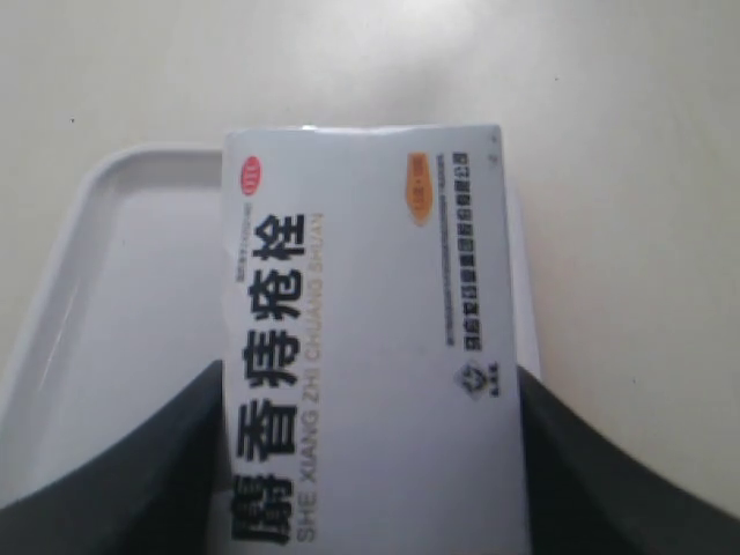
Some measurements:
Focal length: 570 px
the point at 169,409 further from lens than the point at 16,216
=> No.
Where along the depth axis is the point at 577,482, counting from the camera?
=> About 2.9 inches.
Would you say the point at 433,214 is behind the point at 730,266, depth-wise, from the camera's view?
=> No.
